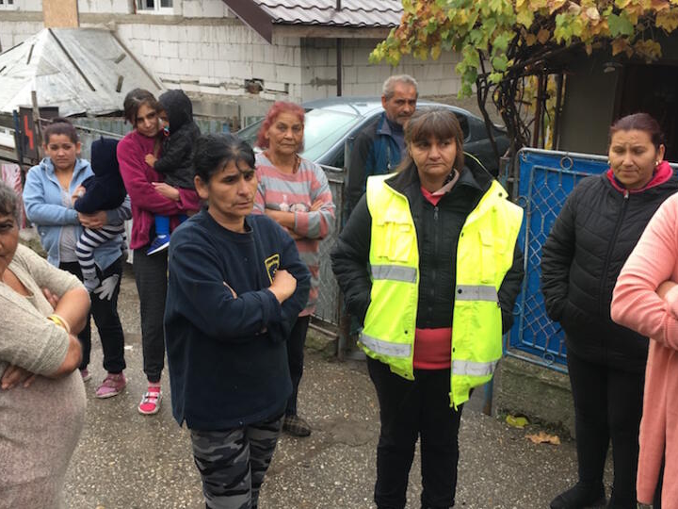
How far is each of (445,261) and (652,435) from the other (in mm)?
967

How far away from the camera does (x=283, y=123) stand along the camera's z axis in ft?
11.6

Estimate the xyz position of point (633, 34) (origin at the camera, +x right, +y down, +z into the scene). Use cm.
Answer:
(195, -146, 443)

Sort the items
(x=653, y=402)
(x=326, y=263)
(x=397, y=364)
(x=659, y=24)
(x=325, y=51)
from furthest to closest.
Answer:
(x=325, y=51) → (x=326, y=263) → (x=659, y=24) → (x=397, y=364) → (x=653, y=402)

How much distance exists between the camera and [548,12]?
14.0 ft

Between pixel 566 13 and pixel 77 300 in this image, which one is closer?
pixel 77 300

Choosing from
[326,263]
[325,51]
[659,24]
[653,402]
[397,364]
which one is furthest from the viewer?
[325,51]

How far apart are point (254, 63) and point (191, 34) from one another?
1519mm

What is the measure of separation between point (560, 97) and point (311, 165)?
347 centimetres

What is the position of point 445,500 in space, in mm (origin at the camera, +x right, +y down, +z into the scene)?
(470, 1083, 2946)

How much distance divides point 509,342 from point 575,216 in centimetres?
132

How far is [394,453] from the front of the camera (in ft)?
9.60

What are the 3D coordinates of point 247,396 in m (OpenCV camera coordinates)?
(-0.34, 0.53, 2.51)

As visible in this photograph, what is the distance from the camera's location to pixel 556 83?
6.27 m

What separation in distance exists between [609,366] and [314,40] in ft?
23.0

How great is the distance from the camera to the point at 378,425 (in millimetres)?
4057

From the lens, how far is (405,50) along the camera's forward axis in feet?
17.3

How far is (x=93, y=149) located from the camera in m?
4.05

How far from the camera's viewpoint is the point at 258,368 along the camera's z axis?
8.28 feet

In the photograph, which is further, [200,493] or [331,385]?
[331,385]

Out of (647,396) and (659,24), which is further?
(659,24)

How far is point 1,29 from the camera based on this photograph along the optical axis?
13902 mm

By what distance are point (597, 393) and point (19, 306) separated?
2408mm
